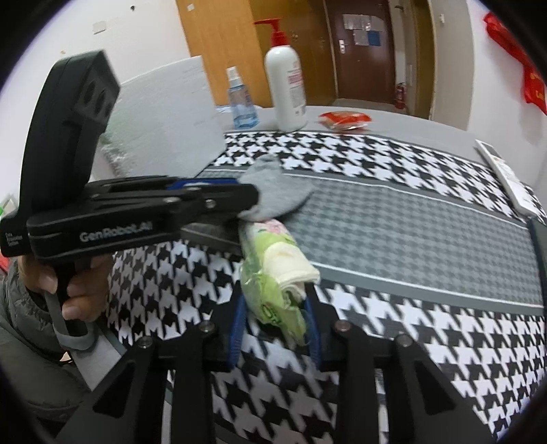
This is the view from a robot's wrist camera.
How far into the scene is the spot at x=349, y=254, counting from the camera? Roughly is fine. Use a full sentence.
Relative to the camera, the spot at x=349, y=254 sits at a depth of 15 cm.
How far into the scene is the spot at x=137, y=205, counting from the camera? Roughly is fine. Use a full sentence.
Relative to the camera, the spot at x=137, y=205 sits at a depth of 8 cm.
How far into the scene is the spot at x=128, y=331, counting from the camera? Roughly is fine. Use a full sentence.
Relative to the camera, the spot at x=128, y=331 sits at a depth of 13 cm.
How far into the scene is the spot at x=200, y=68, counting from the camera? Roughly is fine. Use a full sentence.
Relative to the camera, the spot at x=200, y=68 sits at a depth of 20 cm.
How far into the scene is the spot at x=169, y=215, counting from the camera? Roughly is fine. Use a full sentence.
Relative to the camera, the spot at x=169, y=215 sits at a depth of 9 cm.
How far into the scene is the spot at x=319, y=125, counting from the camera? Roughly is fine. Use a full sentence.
Relative to the camera, the spot at x=319, y=125 sits at a depth of 32 cm.
